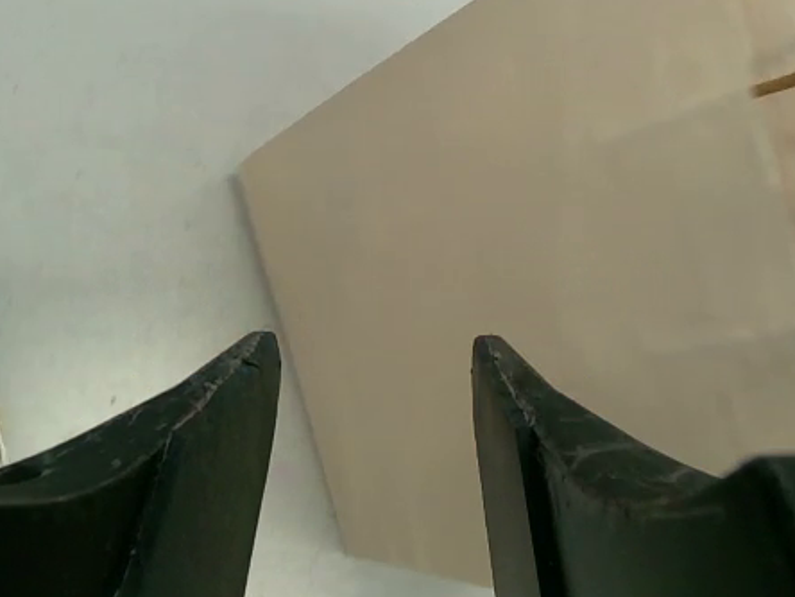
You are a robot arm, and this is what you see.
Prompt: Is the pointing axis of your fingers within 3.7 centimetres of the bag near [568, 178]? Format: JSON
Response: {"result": false}

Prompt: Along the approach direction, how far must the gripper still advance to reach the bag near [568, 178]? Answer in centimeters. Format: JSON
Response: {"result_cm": 11.1}

